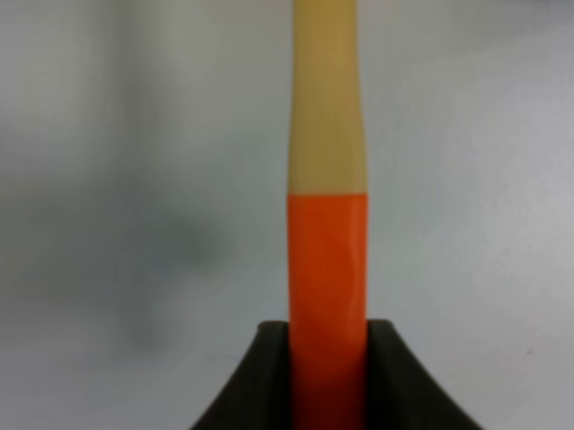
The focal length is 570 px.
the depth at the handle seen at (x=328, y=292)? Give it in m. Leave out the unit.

0.098

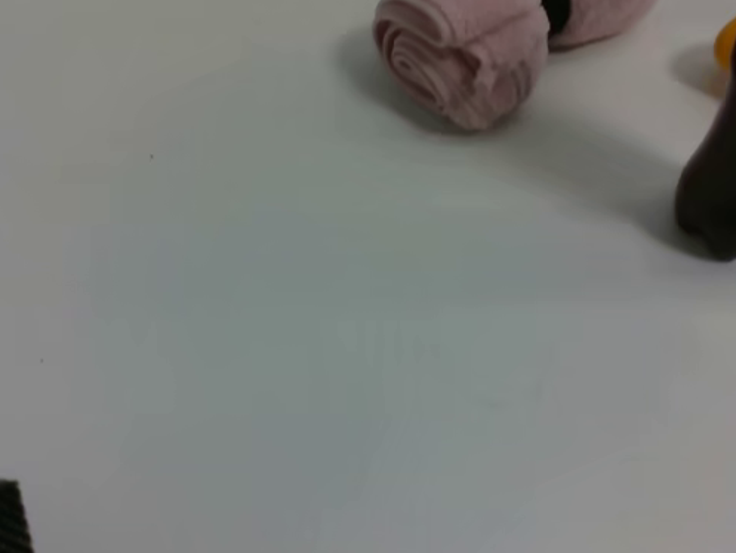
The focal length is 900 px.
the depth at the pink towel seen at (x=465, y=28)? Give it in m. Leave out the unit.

0.462

